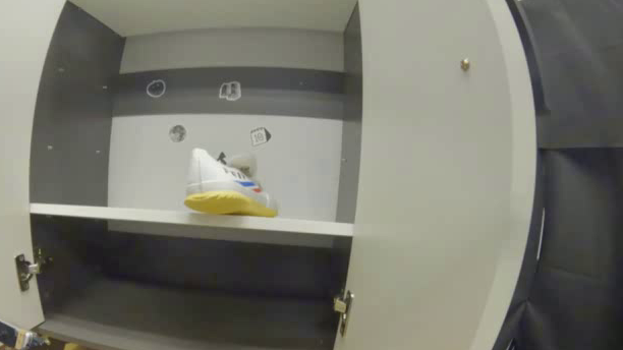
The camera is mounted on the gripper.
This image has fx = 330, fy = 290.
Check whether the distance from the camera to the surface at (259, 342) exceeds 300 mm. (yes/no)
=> Yes
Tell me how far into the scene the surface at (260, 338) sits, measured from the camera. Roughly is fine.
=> 398 mm
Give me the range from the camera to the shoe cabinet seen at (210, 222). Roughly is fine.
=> 356 mm
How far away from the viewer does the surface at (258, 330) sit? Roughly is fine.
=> 425 mm
